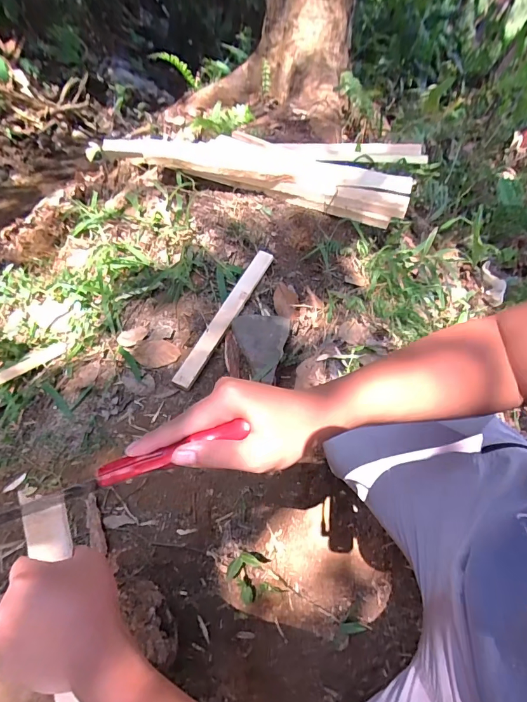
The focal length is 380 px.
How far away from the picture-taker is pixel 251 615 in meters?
0.58

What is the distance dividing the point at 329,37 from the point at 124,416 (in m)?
1.68

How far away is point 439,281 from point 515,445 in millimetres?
671

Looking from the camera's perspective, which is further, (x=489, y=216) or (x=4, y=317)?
(x=489, y=216)

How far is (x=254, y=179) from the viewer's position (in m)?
0.99

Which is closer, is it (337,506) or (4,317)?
(337,506)

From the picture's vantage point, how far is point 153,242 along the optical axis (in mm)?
973

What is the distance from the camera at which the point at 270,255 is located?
0.94 metres

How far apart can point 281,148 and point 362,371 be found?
993 mm

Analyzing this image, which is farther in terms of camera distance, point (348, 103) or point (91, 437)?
point (348, 103)

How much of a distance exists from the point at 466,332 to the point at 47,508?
18.86 inches

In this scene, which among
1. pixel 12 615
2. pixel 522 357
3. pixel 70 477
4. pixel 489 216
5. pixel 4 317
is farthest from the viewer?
pixel 489 216

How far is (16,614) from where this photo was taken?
0.33 metres

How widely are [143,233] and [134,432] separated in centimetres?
53.4

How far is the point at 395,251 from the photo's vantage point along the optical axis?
1.02 m

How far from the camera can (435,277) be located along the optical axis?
1091 mm

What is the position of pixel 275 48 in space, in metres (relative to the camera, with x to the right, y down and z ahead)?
(0.050, -1.299, 1.651)

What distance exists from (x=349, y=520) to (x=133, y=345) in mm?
581

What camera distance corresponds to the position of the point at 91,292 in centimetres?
91.6

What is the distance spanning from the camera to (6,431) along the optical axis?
78.3 cm

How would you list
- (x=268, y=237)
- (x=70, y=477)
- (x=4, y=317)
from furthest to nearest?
(x=4, y=317), (x=268, y=237), (x=70, y=477)

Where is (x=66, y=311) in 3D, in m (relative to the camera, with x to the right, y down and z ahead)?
(-0.494, -0.100, 0.966)

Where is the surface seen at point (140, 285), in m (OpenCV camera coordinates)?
(-0.291, -0.155, 0.910)
